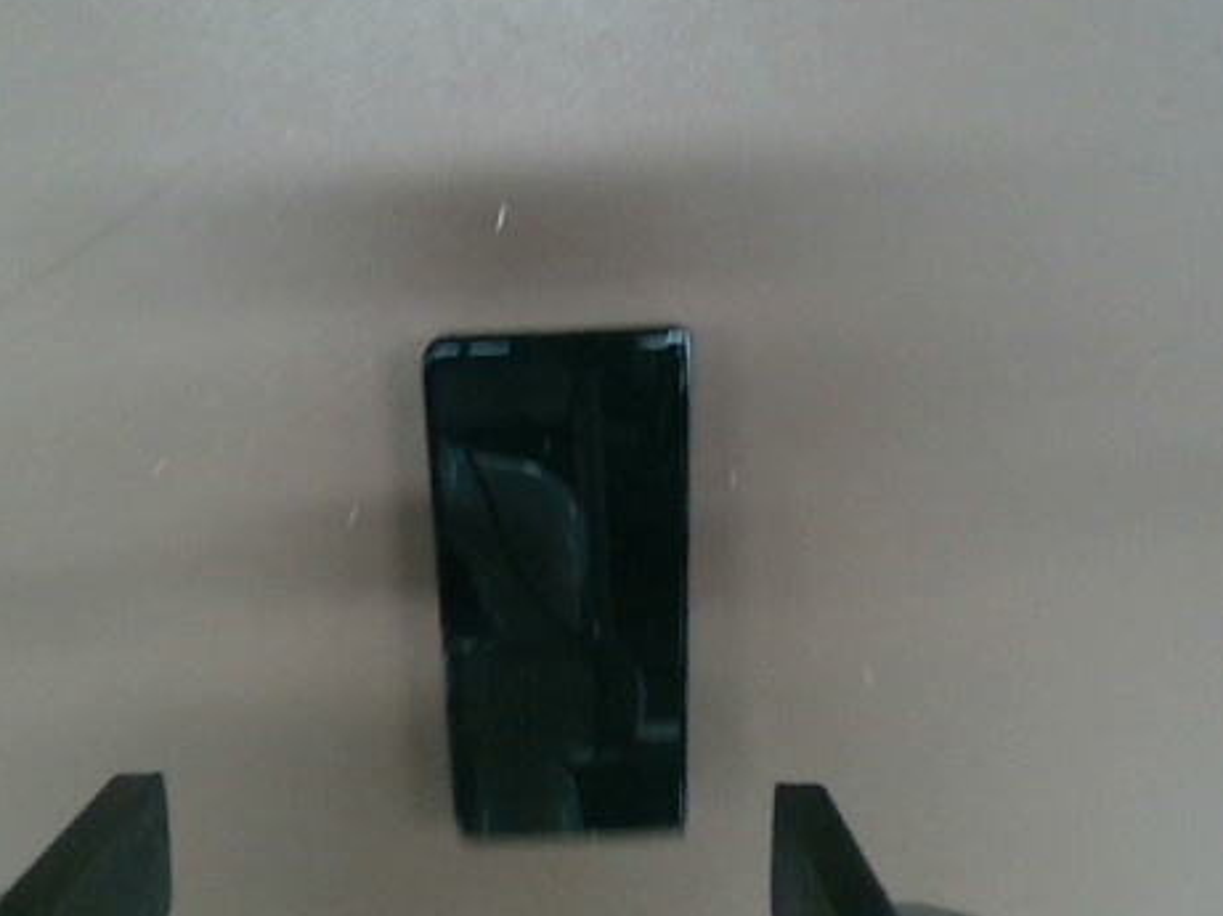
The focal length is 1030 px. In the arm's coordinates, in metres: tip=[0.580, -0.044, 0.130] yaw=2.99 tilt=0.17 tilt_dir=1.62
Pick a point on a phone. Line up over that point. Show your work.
Phone: at (558, 577)
Going straight down, the gripper lands at: (488, 528)
Offset right in the image ≈ 0.020 m
Offset up in the image ≈ -0.015 m
Image right, in the arm's axes = (cos(yaw), sin(yaw)) = (cos(2.99), sin(2.99)) = (-0.989, 0.151)
Image up, in the arm's axes = (-sin(yaw), cos(yaw)) = (-0.151, -0.989)
Move = offset right · image right + offset up · image up = 0.020 · (-0.989, 0.151) + (-0.015) · (-0.151, -0.989) = (-0.018, 0.018) m
Target = tip + move = (0.580, -0.044) + (-0.018, 0.018) = (0.562, -0.026) m
Distance to move = √((-0.018)² + 0.018²) = 0.025 m
Lined up to begin with (within 0.02 m)? 0.025 ≥ 0.02, so no
